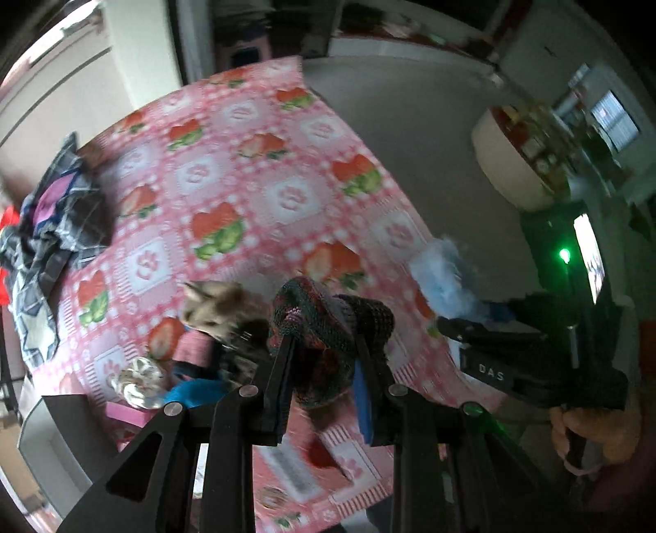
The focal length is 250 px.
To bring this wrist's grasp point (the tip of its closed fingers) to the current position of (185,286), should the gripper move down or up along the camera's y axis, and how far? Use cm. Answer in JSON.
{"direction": "up", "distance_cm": 2.8}

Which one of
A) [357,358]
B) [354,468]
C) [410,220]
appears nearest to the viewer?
[357,358]

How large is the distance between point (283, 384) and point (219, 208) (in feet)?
1.095

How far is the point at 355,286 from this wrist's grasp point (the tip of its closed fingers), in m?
0.216

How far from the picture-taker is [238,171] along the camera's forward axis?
1.219 ft

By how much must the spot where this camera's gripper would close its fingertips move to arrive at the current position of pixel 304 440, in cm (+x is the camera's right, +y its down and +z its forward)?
(-1.2, 7.3, 1.4)

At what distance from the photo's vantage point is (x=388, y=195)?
1.275ft

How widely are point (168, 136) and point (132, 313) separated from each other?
35.3cm

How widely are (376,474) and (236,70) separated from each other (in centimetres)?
75.9

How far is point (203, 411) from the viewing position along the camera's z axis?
0.070m

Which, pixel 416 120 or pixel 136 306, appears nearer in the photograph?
pixel 136 306

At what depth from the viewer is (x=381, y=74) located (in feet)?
4.777

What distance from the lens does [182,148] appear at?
1.226 ft

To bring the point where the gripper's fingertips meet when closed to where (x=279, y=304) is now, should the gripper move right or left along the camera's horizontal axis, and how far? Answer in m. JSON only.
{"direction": "left", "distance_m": 0.021}

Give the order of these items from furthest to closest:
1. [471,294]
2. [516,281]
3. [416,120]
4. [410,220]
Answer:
[416,120] > [516,281] > [410,220] > [471,294]

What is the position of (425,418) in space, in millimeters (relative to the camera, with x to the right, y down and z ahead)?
(31, 41, 62)

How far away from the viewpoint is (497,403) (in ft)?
0.844

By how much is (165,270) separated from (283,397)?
315 millimetres

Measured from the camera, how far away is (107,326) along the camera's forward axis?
0.268 m

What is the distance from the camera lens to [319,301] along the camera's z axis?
0.120 m

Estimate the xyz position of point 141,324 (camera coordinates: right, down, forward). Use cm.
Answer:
(-25.1, 6.2, 28.1)

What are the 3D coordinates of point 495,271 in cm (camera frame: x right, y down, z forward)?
(87.6, -4.1, 105.1)

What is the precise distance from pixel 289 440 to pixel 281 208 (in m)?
0.307

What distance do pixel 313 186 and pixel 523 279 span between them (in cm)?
132.4

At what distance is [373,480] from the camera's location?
23.8cm

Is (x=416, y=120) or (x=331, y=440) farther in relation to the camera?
(x=416, y=120)

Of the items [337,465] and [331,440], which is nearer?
[337,465]
